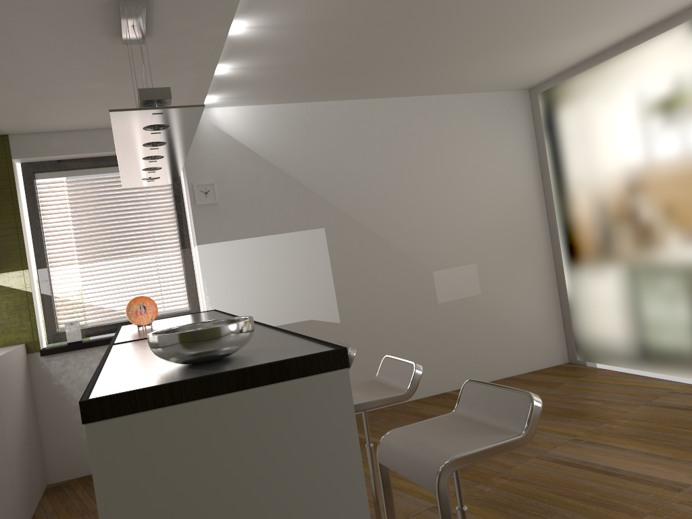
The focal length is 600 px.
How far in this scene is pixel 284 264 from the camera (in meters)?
5.09

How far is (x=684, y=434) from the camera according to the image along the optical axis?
3642 mm

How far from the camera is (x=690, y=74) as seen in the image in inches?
168

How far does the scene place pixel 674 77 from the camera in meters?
4.39

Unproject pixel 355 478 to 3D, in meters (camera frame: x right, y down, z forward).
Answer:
(0.02, 0.58, 1.59)

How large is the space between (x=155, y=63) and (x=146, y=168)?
68 cm

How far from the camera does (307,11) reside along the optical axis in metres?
3.33

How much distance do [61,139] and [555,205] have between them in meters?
4.42

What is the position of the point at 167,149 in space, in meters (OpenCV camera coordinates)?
(-0.83, -0.51, 2.77)

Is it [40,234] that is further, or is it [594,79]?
[594,79]

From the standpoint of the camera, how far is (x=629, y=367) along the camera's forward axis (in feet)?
17.1

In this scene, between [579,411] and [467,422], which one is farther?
[579,411]

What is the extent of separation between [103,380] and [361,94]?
4051 millimetres

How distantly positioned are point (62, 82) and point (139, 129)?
5.41 ft

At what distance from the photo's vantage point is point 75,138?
15.4 ft

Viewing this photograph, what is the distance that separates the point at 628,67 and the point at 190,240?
12.9 ft

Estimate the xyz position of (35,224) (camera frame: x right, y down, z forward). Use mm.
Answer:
(-2446, -274, 4721)

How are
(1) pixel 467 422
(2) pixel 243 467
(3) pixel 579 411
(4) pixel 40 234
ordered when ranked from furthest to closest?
1. (4) pixel 40 234
2. (3) pixel 579 411
3. (1) pixel 467 422
4. (2) pixel 243 467

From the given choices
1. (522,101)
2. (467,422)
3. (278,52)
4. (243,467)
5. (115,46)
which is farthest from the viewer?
(522,101)

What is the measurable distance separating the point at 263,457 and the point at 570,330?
501cm

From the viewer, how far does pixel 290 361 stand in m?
1.54

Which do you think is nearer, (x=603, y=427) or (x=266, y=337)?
(x=266, y=337)

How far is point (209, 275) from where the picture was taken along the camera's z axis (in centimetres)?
488
